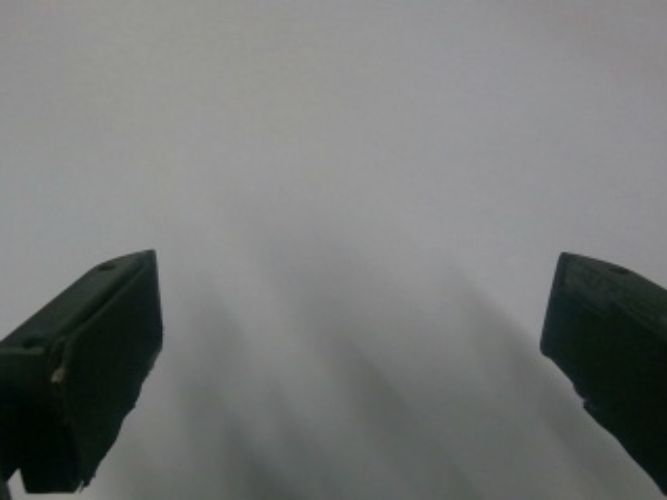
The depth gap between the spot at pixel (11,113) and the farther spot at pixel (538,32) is 6.9 cm.
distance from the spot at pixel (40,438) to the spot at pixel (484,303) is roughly 13.1 cm
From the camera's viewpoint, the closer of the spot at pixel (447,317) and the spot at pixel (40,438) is the spot at pixel (40,438).
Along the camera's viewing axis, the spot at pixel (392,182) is 17.8 cm out.
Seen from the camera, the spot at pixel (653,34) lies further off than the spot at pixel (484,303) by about 10.0 cm.
